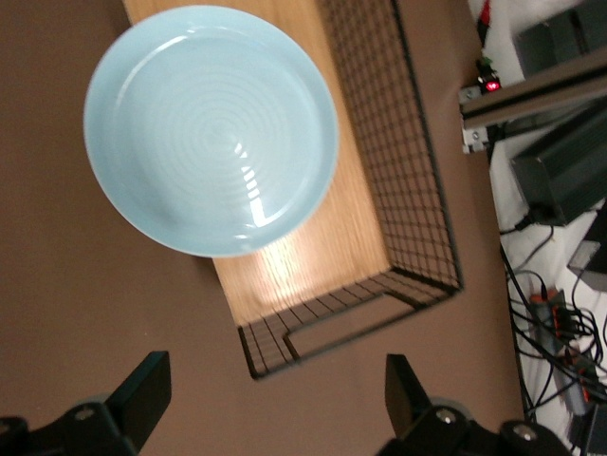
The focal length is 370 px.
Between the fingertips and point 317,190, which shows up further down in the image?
The fingertips.
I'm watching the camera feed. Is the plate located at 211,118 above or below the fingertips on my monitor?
Above.
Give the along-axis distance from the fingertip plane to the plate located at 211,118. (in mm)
Approximately 134 millimeters.
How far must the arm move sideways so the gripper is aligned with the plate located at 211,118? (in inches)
Left by 2.4 inches.
